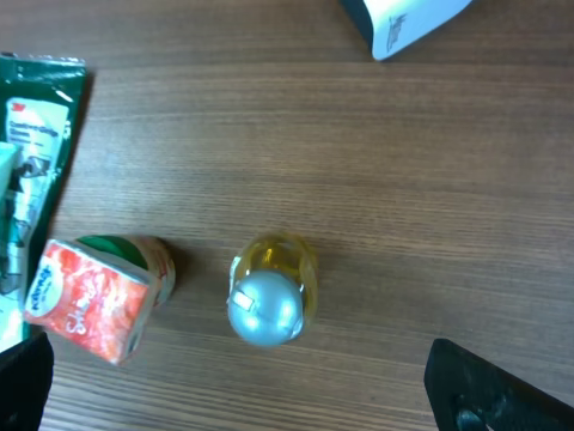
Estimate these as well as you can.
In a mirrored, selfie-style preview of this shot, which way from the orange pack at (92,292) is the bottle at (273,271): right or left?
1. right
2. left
2
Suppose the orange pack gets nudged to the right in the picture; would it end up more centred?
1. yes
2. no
1
